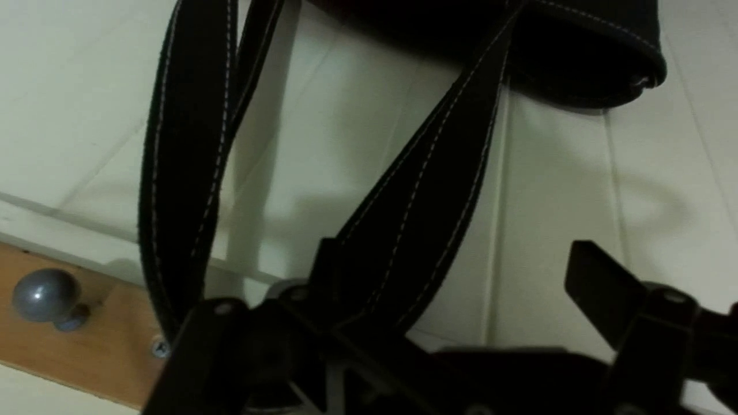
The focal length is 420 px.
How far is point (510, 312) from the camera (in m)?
0.244
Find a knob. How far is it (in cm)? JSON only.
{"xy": [47, 291], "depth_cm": 15.1}
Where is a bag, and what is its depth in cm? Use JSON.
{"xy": [572, 48], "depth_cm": 34.5}
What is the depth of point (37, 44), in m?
0.345
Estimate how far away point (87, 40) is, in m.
0.356
